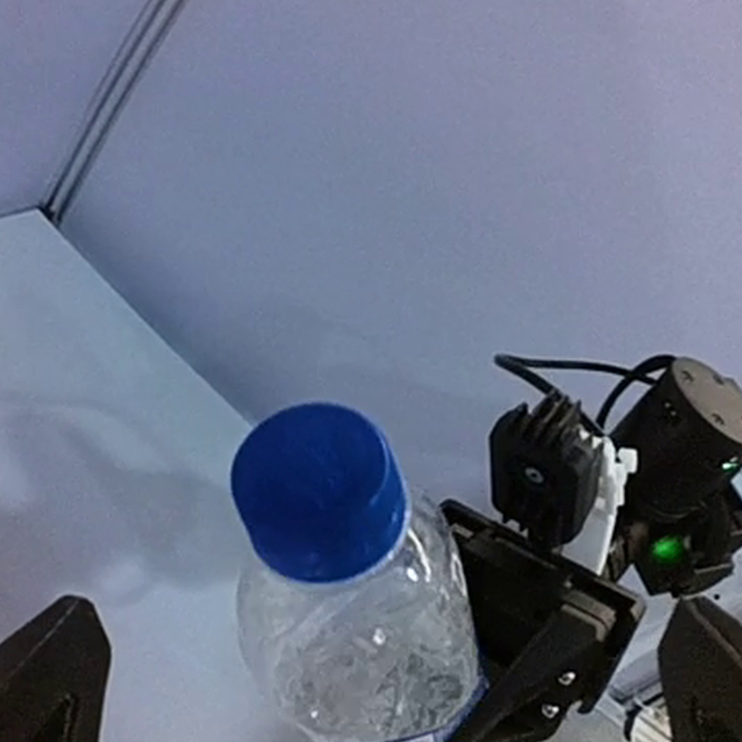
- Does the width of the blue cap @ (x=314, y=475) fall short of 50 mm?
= Yes.
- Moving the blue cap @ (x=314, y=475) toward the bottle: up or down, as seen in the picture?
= down
